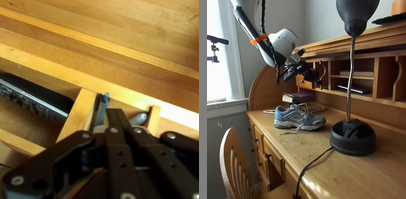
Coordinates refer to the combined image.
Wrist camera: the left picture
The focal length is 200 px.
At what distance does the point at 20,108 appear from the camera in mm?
343

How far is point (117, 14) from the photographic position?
326 mm

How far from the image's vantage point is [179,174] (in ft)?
0.280

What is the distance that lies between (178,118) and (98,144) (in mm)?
117

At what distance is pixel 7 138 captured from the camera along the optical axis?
186 millimetres

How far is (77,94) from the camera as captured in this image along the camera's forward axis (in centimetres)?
23.2

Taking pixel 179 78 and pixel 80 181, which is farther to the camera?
pixel 179 78

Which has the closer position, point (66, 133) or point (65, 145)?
point (65, 145)

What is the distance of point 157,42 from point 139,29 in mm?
38

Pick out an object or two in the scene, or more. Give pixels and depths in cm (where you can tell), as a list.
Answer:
- black remote [5, 85]: 23.8 cm
- thin dark grey pen [101, 109]
- desk shelf [82, 106]: 20.7 cm

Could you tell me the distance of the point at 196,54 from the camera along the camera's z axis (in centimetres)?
34.5

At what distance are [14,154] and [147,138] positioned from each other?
0.175m

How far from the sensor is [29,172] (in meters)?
0.087

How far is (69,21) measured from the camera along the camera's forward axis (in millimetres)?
370

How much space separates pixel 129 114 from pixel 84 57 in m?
0.221

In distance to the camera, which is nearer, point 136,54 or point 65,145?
point 65,145

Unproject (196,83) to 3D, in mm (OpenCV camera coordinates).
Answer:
(168, -27, 377)

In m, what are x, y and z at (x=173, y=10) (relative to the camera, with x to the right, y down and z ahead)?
(0.101, -0.122, 0.293)
